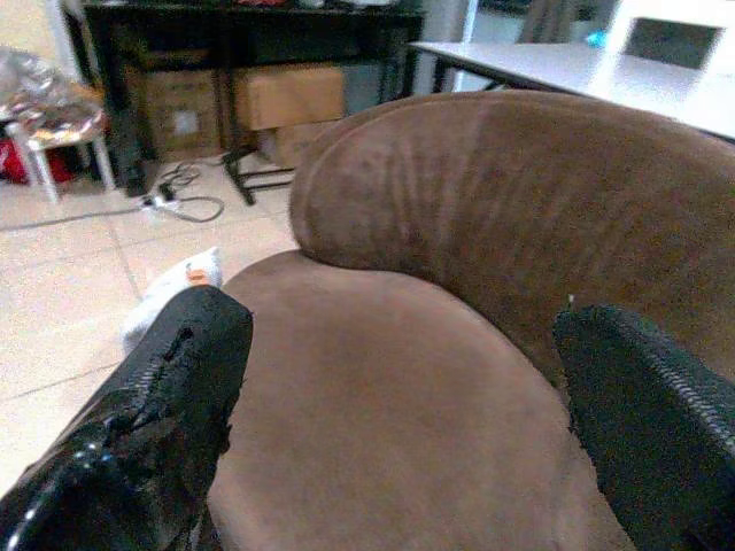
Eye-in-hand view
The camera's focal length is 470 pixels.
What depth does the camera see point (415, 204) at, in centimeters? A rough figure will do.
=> 86 cm
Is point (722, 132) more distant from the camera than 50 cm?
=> yes
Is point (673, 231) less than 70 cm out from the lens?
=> yes
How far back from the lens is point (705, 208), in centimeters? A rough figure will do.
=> 57 cm
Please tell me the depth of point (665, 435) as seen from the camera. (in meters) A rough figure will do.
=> 0.07 m
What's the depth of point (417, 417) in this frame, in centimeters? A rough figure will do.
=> 60 cm
